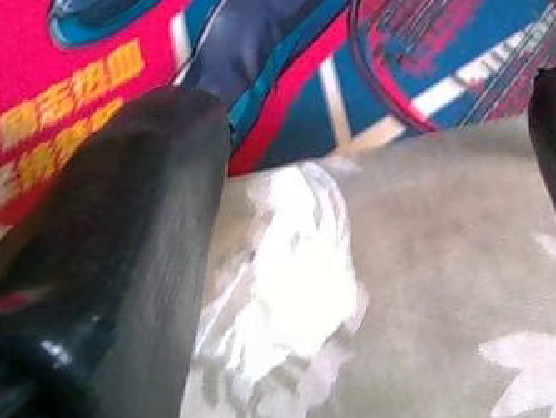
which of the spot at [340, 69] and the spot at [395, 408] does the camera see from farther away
The spot at [395, 408].
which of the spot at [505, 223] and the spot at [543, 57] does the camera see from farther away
The spot at [505, 223].
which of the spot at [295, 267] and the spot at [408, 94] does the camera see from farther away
The spot at [295, 267].
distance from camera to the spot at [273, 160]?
12.0 cm.
